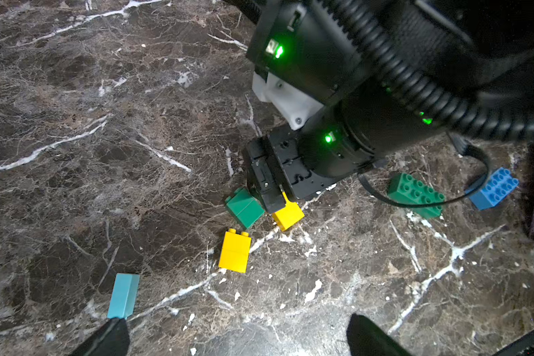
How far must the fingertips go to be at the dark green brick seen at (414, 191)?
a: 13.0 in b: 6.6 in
a: 13.0 in

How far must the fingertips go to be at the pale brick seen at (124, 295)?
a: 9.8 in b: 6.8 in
b: 6.8 in

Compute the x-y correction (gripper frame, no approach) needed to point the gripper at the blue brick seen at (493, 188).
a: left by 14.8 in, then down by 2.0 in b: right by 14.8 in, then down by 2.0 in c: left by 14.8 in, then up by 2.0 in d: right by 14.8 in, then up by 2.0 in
b: right by 14.8 in, then down by 2.0 in

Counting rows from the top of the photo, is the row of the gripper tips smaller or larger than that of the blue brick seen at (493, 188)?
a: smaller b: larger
b: larger

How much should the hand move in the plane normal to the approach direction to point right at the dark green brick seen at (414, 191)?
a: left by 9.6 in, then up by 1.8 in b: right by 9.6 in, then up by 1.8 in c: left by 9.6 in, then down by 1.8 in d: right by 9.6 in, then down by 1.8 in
d: right by 9.6 in, then down by 1.8 in

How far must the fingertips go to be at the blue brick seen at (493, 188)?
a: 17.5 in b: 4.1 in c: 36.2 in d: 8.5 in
a: 17.5 in

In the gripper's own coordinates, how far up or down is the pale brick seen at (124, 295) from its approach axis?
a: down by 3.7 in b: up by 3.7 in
a: down by 3.7 in

